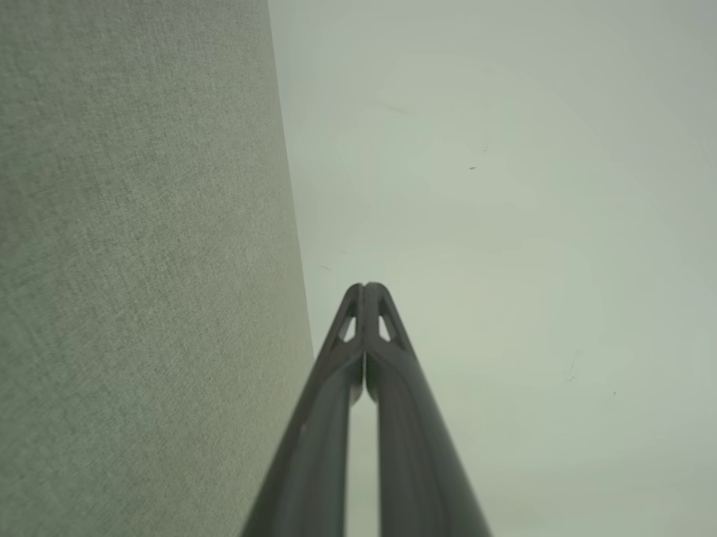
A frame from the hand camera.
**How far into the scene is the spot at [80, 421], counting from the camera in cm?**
15.4 centimetres

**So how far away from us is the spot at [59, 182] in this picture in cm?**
14.8 centimetres

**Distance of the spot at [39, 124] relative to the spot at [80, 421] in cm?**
12.6 centimetres

